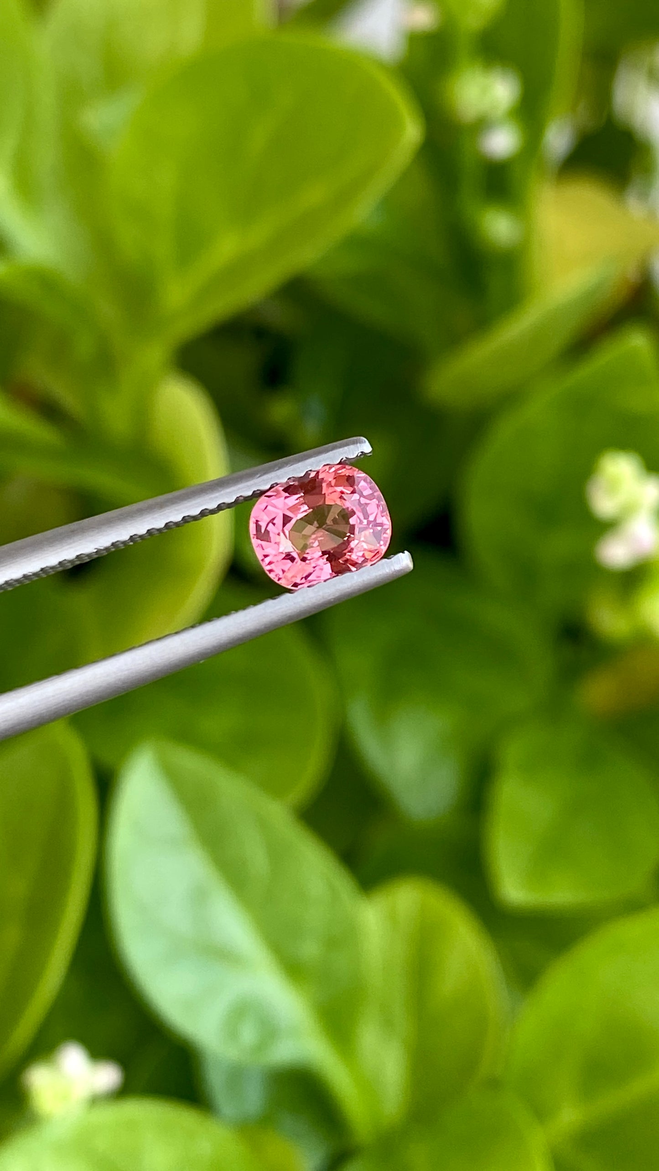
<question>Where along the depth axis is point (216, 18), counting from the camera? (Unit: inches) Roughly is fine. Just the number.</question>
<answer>6</answer>
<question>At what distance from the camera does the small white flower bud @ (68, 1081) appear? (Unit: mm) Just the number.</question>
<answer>124</answer>
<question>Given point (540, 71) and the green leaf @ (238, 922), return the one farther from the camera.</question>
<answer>point (540, 71)</answer>
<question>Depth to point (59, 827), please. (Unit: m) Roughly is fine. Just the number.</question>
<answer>0.13</answer>
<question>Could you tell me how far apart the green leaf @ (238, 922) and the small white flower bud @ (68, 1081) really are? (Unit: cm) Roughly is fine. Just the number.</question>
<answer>2</answer>
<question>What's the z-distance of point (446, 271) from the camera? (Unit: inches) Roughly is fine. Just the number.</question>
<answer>7</answer>
